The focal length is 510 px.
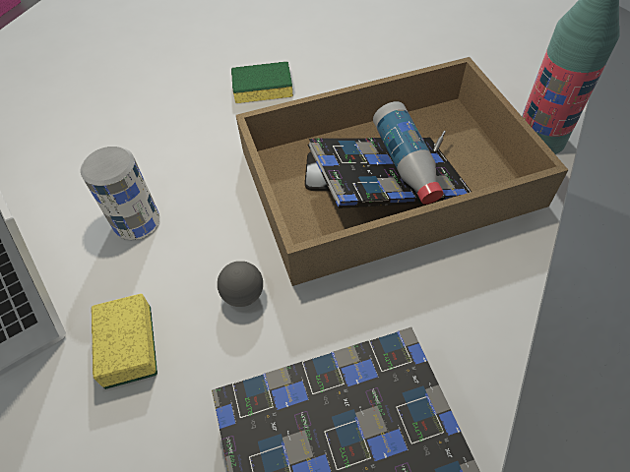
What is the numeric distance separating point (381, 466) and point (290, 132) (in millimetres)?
503

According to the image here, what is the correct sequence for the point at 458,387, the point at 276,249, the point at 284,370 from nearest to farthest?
the point at 284,370 < the point at 458,387 < the point at 276,249

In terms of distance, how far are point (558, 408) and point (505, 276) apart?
0.993 meters

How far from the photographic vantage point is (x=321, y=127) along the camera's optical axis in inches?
31.82

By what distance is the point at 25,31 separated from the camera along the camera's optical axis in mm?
1028

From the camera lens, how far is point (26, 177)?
0.791 m

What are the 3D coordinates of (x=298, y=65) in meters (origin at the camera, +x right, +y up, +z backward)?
(-0.030, 0.311, -0.933)

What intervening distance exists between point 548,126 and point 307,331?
0.455 metres

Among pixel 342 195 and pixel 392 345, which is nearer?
pixel 392 345

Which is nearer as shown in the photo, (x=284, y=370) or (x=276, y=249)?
(x=284, y=370)

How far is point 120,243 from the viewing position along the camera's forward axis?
711mm

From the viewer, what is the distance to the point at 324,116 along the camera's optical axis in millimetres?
793

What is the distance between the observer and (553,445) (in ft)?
4.531

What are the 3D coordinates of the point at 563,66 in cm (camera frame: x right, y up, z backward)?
(32.2, 22.0, -66.4)

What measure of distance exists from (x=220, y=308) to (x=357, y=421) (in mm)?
237

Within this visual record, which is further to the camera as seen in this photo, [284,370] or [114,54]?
[114,54]

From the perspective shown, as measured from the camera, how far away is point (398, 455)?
0.478 meters

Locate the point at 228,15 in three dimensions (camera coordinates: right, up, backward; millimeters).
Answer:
(-174, 447, -1038)

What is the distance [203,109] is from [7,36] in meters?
0.482

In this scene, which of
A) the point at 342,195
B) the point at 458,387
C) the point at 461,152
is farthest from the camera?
the point at 461,152

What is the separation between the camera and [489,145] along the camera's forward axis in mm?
794

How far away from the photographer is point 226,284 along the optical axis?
60.8cm

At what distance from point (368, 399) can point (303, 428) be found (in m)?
0.070
